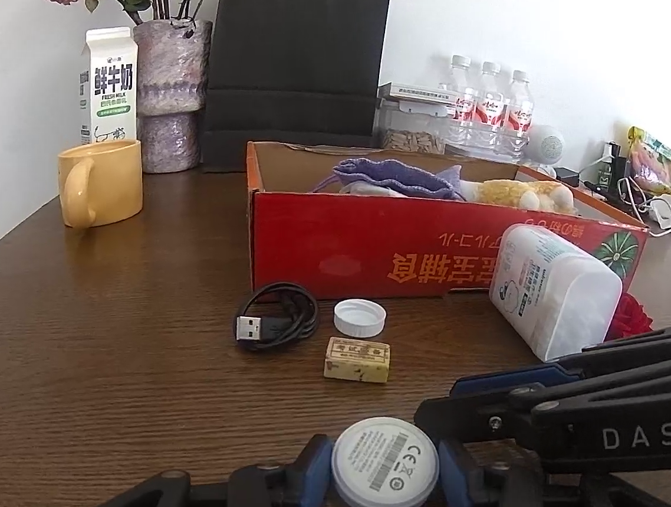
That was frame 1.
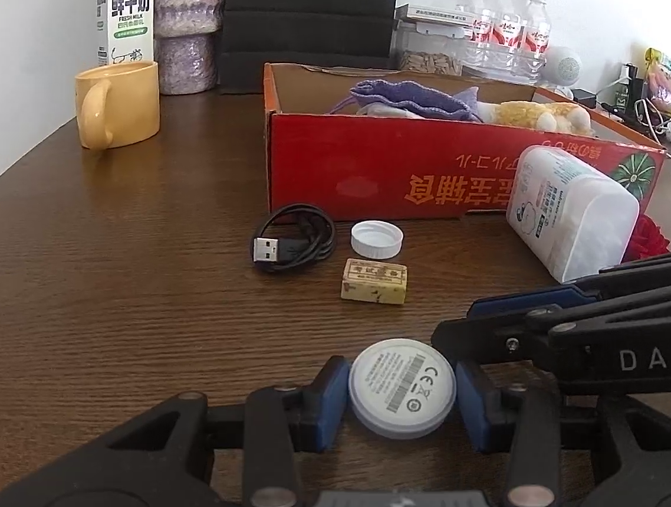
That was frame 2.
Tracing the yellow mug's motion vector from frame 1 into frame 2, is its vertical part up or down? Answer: up
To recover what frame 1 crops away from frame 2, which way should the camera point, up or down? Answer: down
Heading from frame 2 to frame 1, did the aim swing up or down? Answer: up
